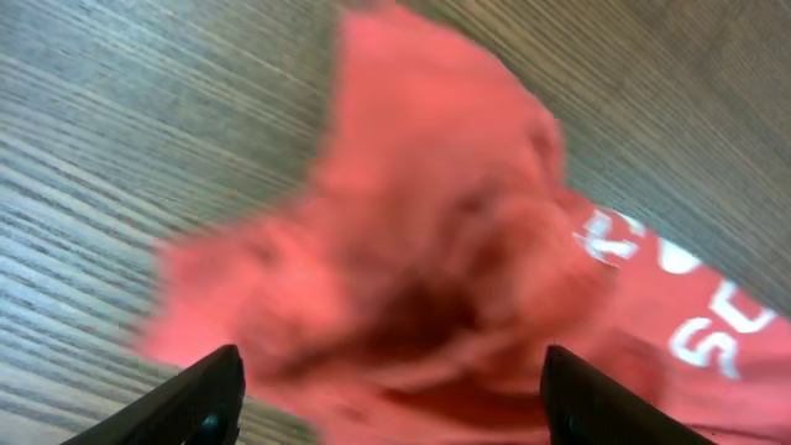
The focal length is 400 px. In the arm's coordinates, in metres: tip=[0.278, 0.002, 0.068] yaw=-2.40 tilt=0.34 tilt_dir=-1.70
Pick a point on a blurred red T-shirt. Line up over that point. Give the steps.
Blurred red T-shirt: pixel (446, 247)
Going straight down, the gripper lands at: (344, 259)
Error right in the picture ≈ 0.047 m
Error up in the picture ≈ 0.002 m
Picture right, in the arm's axes = (cos(yaw), sin(yaw)) = (cos(-2.40), sin(-2.40)) = (-0.737, -0.675)
Picture up, in the arm's axes = (-sin(yaw), cos(yaw)) = (0.675, -0.737)
Move = error right × picture right + error up × picture up = 0.047 × (-0.737, -0.675) + 0.002 × (0.675, -0.737) = (-0.033, -0.033) m
New position = tip + move = (0.278, 0.002) + (-0.033, -0.033) = (0.245, -0.031) m
Distance to move = √((-0.033)² + (-0.033)²) = 0.047 m
Lined up before moving (within 0.02 m)? 0.047 ≥ 0.02, so no
